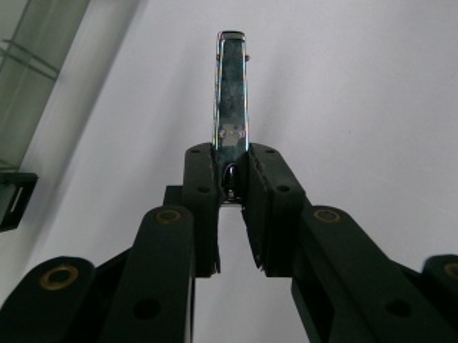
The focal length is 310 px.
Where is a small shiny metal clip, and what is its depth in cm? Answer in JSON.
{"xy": [229, 132], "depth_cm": 9.2}
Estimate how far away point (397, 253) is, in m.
0.158
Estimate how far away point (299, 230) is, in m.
0.075
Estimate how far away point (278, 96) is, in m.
0.150
